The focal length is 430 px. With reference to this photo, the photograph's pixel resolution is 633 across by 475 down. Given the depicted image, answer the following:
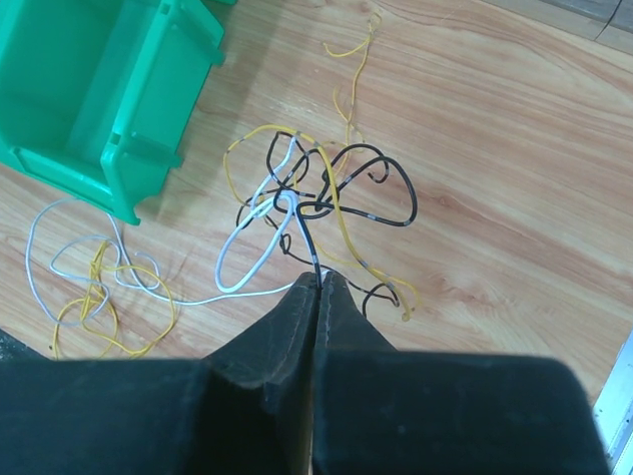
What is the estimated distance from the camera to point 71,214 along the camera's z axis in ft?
1.238

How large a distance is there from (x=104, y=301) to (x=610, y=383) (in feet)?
1.269

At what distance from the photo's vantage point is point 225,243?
33.9cm

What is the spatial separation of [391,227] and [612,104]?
0.172 metres

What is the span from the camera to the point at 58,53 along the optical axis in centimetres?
33.6

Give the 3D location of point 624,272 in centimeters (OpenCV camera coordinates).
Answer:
(20.5, 2.3, 27.6)

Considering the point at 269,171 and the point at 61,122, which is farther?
the point at 61,122

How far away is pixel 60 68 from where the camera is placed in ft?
1.124

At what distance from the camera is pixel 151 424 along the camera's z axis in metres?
0.032

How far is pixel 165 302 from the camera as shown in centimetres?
35.3

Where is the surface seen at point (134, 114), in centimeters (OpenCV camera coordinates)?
(-11.7, -7.9, 28.0)

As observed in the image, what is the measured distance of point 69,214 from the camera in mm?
378

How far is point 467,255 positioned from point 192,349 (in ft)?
0.734

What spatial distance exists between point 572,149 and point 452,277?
0.393 ft

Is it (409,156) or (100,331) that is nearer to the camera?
(409,156)

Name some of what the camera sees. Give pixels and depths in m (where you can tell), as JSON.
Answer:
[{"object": "black cable", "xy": [415, 204]}, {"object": "white cable", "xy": [220, 262]}, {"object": "wooden table", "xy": [534, 196], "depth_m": 0.291}, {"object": "yellow cable", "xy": [335, 196]}]

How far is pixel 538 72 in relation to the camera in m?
0.293

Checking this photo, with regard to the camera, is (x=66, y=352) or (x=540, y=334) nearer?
(x=540, y=334)
